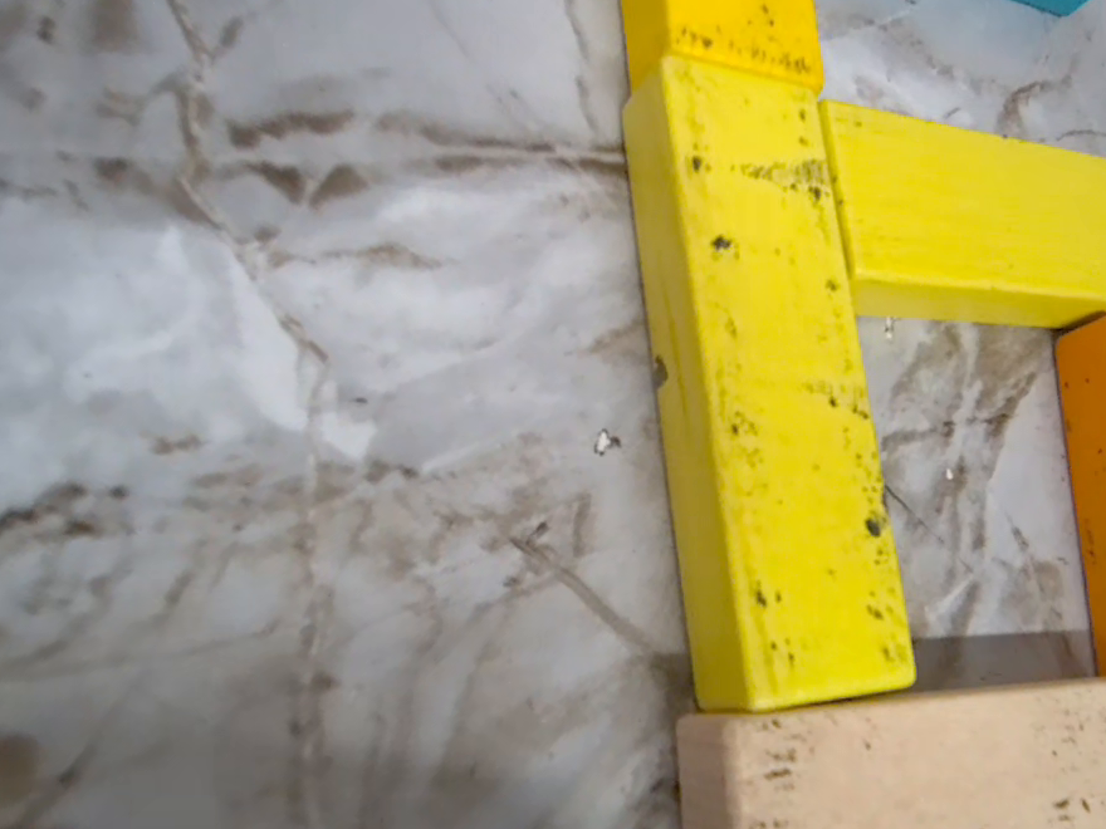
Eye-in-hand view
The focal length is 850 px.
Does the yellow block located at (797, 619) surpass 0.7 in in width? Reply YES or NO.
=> YES
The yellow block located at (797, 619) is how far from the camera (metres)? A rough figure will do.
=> 0.11 m
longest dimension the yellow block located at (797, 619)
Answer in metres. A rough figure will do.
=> 0.09 m
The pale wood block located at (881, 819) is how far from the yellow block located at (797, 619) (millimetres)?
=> 27 mm
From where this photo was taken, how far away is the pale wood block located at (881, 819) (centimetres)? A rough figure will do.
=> 11 cm
